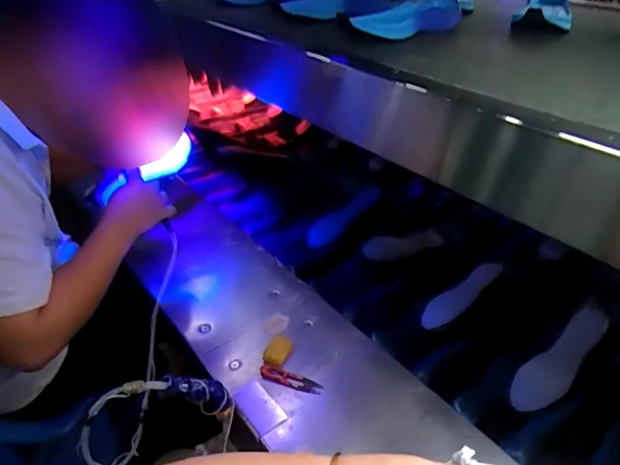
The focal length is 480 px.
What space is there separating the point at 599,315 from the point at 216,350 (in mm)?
648

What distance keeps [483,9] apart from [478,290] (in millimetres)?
630

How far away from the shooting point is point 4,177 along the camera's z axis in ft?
2.350

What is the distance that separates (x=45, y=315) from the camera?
0.730 metres

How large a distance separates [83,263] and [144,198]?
18.7 cm

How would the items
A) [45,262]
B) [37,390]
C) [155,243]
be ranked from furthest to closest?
[155,243] → [37,390] → [45,262]

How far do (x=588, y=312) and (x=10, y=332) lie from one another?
89.6cm

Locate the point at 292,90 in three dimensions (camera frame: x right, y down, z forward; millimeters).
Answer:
(-35, -326, 1172)

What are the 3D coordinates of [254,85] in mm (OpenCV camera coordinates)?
(-123, -337, 1180)

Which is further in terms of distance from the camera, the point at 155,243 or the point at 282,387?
the point at 155,243

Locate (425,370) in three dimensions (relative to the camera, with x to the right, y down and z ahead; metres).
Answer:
(0.200, 0.237, 0.796)

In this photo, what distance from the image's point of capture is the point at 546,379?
0.714 m

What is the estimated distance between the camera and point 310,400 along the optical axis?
27.64 inches

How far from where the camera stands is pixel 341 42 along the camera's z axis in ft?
2.703

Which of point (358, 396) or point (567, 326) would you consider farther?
point (567, 326)

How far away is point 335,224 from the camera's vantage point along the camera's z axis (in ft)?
3.816

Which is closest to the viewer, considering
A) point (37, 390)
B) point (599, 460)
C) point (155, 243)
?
point (599, 460)

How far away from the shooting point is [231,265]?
108.0cm

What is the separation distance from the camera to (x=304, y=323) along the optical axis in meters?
0.843

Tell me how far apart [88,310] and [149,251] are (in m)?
0.337

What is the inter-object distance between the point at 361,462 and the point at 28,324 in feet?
1.935

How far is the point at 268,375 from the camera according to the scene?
0.747 m

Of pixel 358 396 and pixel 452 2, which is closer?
pixel 358 396
